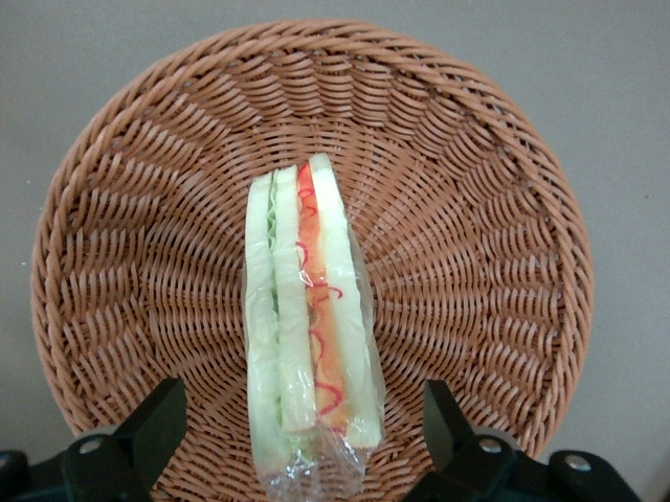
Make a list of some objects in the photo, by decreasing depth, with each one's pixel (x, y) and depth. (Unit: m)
1. brown wicker basket: [471, 233], 0.247 m
2. wrapped sandwich: [316, 390], 0.148 m

